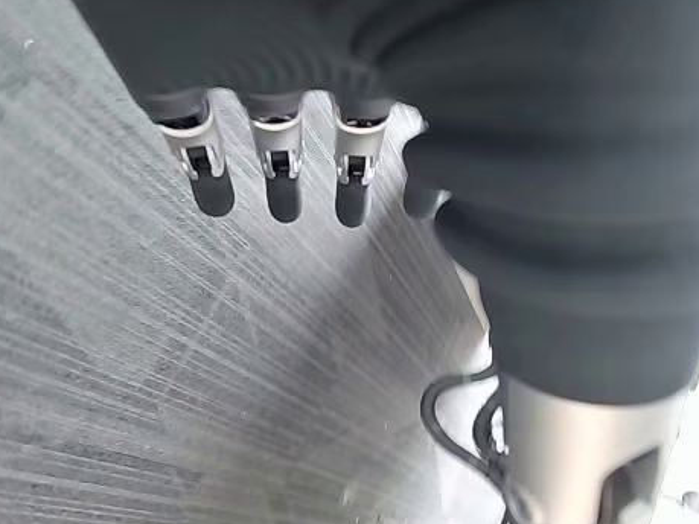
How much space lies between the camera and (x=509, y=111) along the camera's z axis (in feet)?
0.223

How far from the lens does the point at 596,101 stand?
62 mm

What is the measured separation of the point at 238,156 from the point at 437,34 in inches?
29.78

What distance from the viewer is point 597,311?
6.8 cm

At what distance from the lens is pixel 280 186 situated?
172mm

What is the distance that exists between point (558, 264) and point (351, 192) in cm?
11.3

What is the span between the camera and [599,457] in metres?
0.133

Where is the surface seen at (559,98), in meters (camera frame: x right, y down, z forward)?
(0.027, -0.021, 0.064)

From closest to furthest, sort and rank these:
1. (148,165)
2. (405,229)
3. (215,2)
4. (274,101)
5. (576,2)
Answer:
1. (576,2)
2. (215,2)
3. (274,101)
4. (148,165)
5. (405,229)

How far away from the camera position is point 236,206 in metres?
0.807

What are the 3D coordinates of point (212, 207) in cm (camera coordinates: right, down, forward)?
(-5.2, -2.0, 18.4)

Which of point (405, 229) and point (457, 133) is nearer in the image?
point (457, 133)

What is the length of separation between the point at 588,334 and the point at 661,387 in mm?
31

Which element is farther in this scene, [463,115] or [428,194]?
[428,194]

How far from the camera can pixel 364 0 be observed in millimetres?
72

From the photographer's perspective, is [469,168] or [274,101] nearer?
[469,168]

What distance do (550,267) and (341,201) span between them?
11.9 cm

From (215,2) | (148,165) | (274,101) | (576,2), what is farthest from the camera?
(148,165)

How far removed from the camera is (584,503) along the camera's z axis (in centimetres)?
15.4

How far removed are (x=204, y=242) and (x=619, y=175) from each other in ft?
2.483

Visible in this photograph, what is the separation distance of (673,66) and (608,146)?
0.036 ft

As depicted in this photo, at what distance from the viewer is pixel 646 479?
156mm

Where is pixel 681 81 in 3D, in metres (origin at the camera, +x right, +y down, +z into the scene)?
(0.038, -0.020, 0.056)
